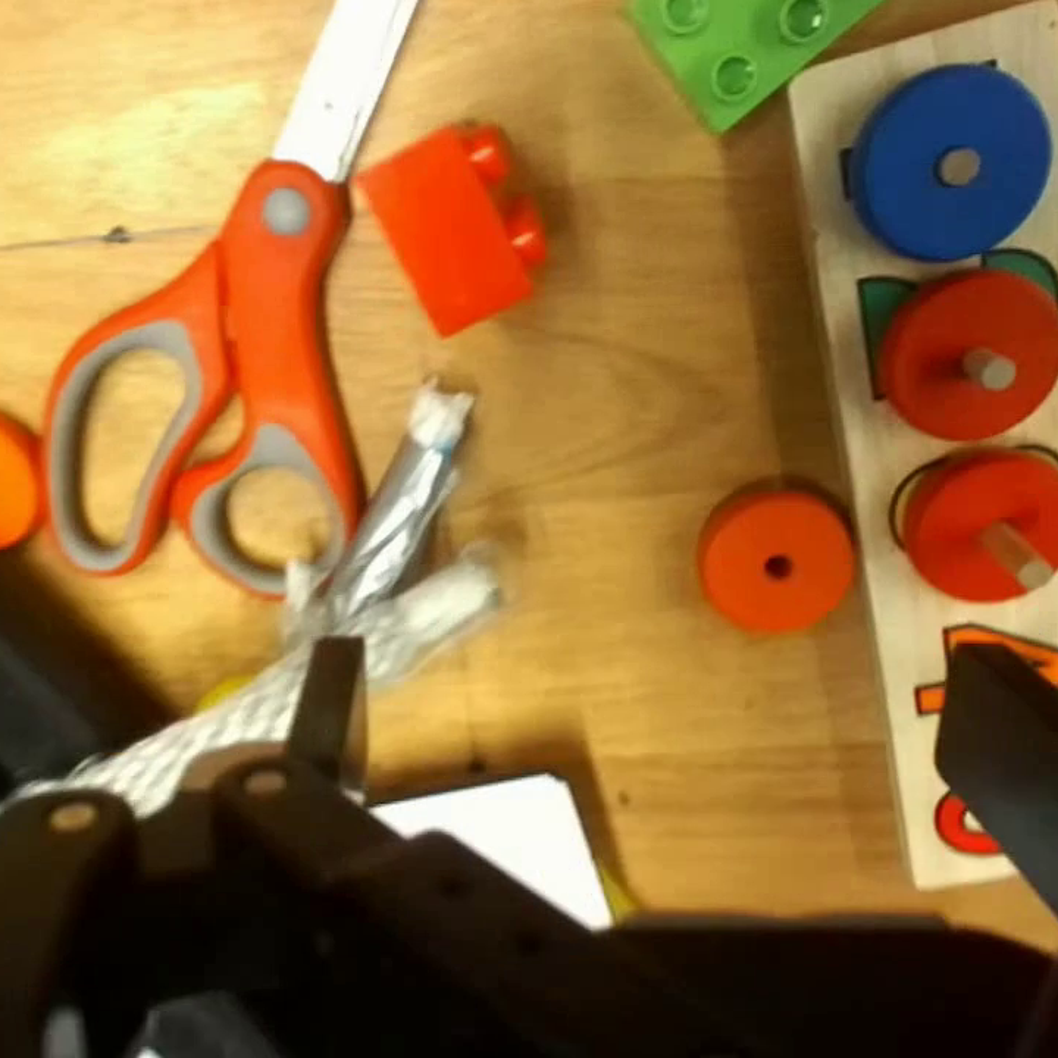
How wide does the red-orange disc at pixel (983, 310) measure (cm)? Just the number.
3.9
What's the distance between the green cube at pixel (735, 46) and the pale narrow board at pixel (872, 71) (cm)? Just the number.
3.1
